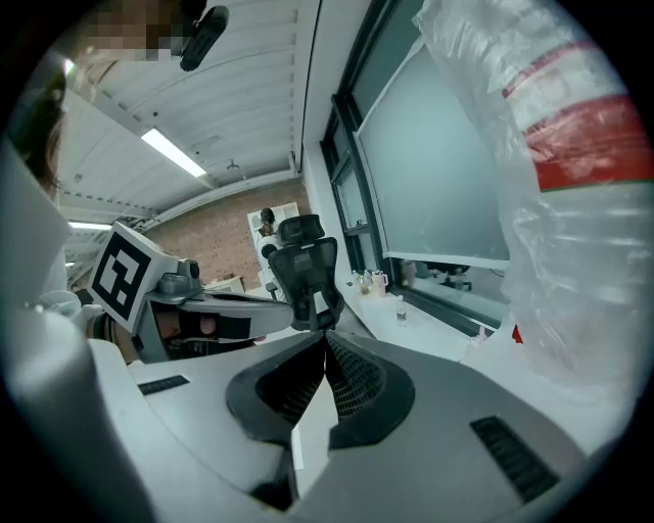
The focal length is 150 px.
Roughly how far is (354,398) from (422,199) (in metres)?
1.069

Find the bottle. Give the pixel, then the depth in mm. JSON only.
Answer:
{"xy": [402, 313], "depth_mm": 888}

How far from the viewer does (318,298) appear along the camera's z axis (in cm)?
109.2

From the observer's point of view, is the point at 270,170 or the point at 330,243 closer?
the point at 330,243

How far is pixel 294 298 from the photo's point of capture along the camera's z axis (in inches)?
42.83

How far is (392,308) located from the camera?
46.25 inches

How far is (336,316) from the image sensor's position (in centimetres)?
116.7

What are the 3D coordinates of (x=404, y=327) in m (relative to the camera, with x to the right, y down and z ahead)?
(0.504, 0.457, 0.911)

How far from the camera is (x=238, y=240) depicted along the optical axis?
3.023 m

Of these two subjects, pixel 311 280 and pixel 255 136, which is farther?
pixel 255 136

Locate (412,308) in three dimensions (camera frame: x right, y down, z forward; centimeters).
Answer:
(65.2, 39.1, 107.5)

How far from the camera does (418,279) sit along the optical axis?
122.9 centimetres

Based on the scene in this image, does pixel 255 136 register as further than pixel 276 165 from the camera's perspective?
No

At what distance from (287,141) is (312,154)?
1.988ft

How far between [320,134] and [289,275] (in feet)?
7.099

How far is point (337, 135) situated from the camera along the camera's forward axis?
5.824ft

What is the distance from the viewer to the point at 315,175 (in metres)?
2.159

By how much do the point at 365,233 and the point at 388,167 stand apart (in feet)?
2.799
